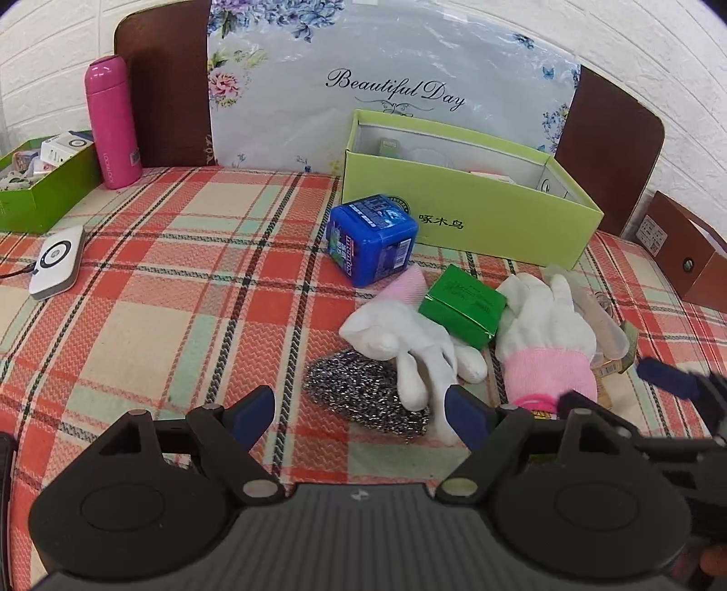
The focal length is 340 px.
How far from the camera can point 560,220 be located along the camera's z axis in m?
0.297

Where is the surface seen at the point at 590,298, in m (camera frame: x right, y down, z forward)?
(0.226, -0.009, 0.273)

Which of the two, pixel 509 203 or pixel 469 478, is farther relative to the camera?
pixel 509 203

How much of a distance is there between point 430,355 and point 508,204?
185mm

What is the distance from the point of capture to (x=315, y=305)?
268 millimetres

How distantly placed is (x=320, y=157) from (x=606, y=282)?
1.379ft

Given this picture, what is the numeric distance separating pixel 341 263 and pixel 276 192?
155mm

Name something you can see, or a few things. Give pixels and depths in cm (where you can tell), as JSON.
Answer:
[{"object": "small green box", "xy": [463, 307], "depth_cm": 25.0}, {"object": "steel scourer", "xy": [363, 393], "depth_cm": 19.0}, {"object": "blue box", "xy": [371, 239], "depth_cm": 25.2}, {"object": "light-green carton", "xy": [468, 200], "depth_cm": 29.4}, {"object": "white glove", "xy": [409, 343]}]

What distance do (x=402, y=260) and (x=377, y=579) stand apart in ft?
0.885

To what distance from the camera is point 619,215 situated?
446 millimetres

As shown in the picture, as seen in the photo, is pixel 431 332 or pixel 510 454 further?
pixel 431 332

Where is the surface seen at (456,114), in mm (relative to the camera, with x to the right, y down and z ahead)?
(127, -249, 372)

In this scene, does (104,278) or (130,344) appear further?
(104,278)

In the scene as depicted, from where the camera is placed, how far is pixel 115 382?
0.191m

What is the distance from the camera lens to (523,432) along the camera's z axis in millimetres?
81

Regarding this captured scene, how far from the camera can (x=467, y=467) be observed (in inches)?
2.66

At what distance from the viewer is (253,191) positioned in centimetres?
37.5

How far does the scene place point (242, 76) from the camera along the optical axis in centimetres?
33.4
